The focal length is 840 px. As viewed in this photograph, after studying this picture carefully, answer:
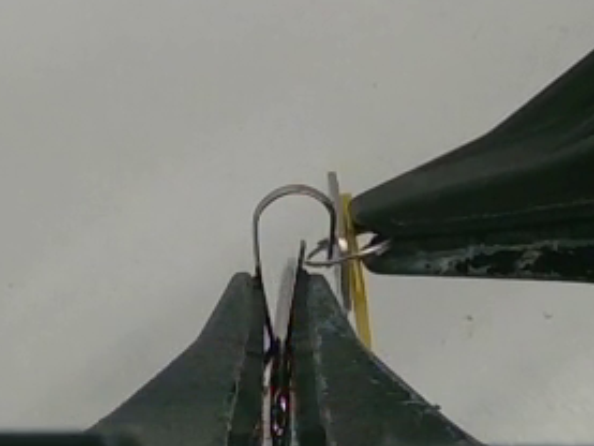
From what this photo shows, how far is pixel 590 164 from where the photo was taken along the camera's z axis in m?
0.115

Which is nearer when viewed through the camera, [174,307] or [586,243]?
[586,243]

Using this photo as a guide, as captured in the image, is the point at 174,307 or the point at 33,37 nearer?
the point at 174,307

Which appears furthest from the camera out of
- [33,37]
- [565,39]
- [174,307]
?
[33,37]

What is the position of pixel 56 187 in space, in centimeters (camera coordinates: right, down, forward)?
(-15.1, -2.3, 52.7)

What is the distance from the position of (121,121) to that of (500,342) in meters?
0.274

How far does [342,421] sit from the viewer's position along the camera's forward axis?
0.274 feet

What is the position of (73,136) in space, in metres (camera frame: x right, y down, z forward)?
(-0.145, -0.057, 0.544)

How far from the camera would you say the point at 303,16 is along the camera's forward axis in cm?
57.1

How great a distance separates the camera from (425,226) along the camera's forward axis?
13.5 cm

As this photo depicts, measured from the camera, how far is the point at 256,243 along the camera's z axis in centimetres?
49.6

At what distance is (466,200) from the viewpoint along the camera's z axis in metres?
0.129

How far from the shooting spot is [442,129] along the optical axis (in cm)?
52.2

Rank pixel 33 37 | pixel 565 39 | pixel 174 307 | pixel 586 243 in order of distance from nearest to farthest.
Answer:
pixel 586 243, pixel 174 307, pixel 565 39, pixel 33 37

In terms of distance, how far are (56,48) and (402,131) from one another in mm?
247

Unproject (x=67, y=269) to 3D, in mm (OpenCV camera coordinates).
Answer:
(-137, 27, 502)

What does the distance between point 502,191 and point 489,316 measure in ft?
1.165

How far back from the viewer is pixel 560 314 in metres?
0.464

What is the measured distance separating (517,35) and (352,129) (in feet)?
0.424

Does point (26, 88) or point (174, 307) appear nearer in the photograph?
point (174, 307)

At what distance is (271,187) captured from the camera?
51.4 cm

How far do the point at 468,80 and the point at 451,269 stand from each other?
0.423m

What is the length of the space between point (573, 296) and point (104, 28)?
356 millimetres
